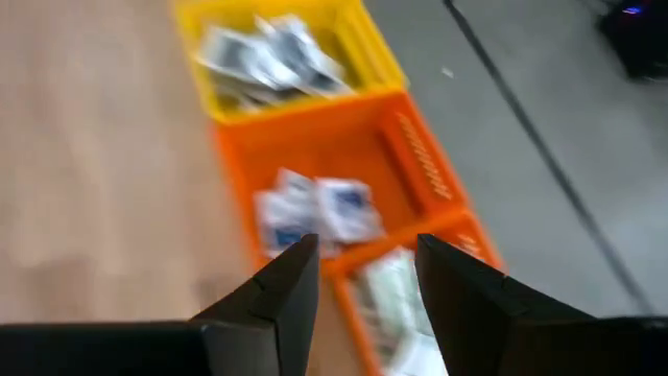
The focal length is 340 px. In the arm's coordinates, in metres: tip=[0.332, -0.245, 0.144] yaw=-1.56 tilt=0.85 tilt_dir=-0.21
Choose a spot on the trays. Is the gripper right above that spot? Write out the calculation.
Trays: pixel (313, 213)
Where the gripper would land: (301, 306)
Gap right in the picture ≈ 0.003 m
Gap up in the picture ≈ 0.062 m
Picture right, in the arm's axes = (cos(yaw), sin(yaw)) = (cos(-1.56), sin(-1.56)) = (0.011, -1.000)
Picture up, in the arm's axes = (-sin(yaw), cos(yaw)) = (1.000, 0.011)
Move = gap right · picture right + gap up · picture up = 0.003 · (0.011, -1.000) + 0.062 · (1.000, 0.011) = (0.062, -0.002) m
Goal = tip + move = (0.332, -0.245) + (0.062, -0.002) = (0.394, -0.247) m
Length of the move = √(0.062² + (-0.002)²) = 0.062 m
Lined up (within 0.02 m)? 0.062 ≥ 0.02, so no
